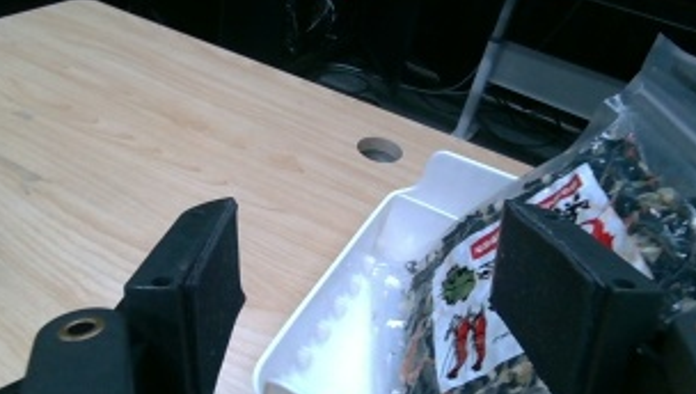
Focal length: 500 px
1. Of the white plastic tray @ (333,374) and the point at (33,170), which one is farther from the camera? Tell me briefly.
The more distant is the point at (33,170).
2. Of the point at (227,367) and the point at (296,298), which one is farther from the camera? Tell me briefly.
The more distant is the point at (296,298).
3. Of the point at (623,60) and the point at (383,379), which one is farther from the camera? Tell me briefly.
The more distant is the point at (623,60).
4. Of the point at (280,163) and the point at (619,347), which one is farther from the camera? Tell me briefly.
The more distant is the point at (280,163).
